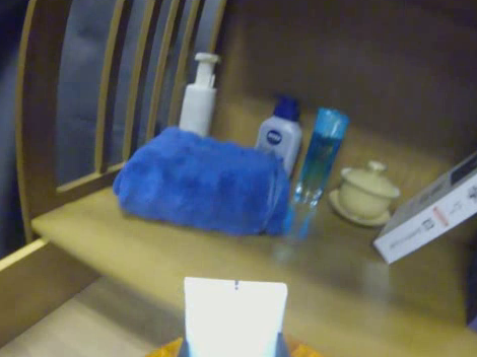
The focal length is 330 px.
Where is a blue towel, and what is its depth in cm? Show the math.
Position in the image: (197, 182)
Edge pixels: (124, 165), (289, 199)
Size in the image = sqrt((289 - 124)**2 + (199 - 165)**2) = 168 px
Physical size ~ 16.1 cm
Distance from the camera = focal length * physical size / size in the image = 330 * 16.1 / 168 = 31.6 cm
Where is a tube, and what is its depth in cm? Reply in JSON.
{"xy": [232, 306], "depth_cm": 12.7}
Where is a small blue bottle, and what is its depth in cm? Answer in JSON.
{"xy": [332, 121], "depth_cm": 36.3}
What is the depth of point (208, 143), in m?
0.383
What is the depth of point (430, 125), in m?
0.386
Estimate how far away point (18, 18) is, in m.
0.418
